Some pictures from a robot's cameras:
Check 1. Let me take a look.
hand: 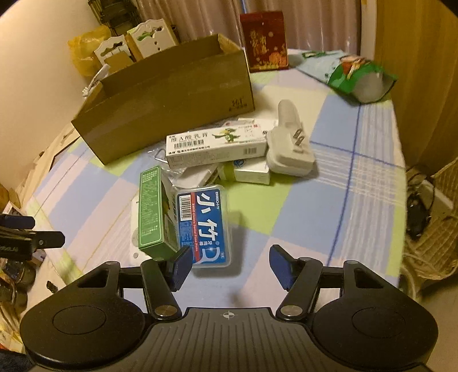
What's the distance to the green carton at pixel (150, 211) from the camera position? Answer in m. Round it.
Roughly 0.23 meters from the viewpoint.
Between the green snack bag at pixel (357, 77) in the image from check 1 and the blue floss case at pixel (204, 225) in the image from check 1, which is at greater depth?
The green snack bag is more distant.
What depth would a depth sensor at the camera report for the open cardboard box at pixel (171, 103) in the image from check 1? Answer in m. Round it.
Roughly 0.34 meters from the viewpoint.
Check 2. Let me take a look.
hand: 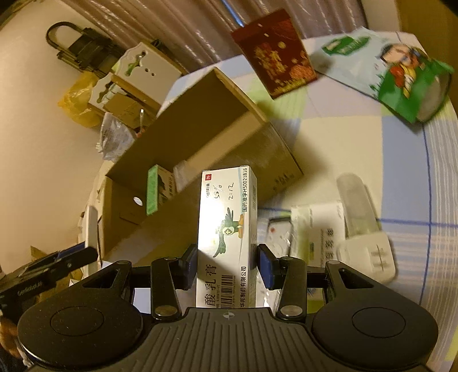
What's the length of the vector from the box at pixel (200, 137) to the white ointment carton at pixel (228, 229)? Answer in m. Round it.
Approximately 0.36 meters.
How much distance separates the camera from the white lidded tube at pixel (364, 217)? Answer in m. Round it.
The white lidded tube at pixel (364, 217) sits about 0.20 meters away.
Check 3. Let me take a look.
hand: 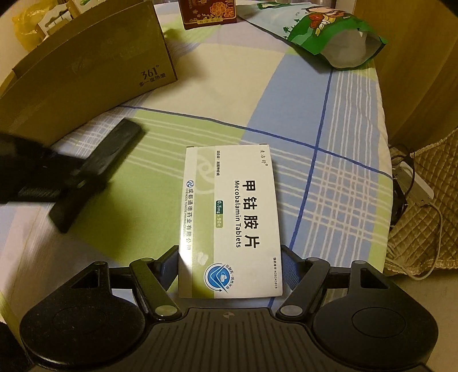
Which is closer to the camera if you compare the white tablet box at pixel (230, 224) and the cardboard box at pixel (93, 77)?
Closer: the white tablet box
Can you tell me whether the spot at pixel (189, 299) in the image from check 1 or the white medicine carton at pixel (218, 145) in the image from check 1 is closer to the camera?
The spot at pixel (189, 299) in the image from check 1.
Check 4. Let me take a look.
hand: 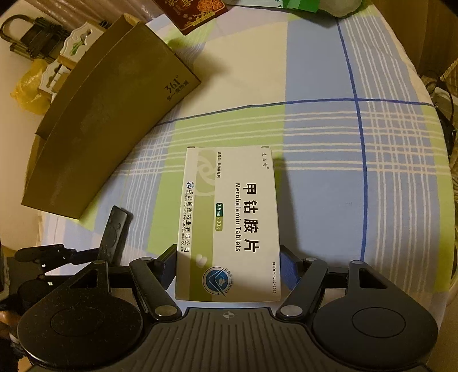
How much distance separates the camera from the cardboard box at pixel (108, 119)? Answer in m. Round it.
I'd say 0.24 meters.
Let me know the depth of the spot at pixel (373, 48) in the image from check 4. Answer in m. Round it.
It's roughly 0.16 meters from the lens.
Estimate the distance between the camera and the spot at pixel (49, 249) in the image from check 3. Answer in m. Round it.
0.18 meters, roughly.
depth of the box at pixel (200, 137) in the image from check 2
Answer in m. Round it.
That's 0.45 meters.
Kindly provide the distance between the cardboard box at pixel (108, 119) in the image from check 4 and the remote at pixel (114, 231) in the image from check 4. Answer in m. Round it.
Close to 0.15 meters.
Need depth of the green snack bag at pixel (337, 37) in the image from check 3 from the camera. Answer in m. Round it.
Estimated at 0.19 meters.
